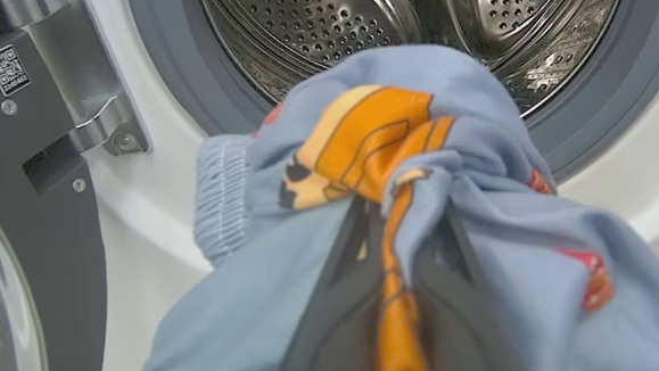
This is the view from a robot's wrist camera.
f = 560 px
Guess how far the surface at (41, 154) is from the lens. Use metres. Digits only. 0.289
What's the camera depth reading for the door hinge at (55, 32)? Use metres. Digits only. 0.297
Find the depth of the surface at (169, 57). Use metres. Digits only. 0.316
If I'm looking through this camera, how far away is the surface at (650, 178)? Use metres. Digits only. 0.354
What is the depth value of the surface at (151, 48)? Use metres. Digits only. 0.313
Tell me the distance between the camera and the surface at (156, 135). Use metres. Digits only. 0.349
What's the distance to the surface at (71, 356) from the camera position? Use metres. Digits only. 0.314
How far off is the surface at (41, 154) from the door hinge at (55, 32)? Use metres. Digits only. 0.063
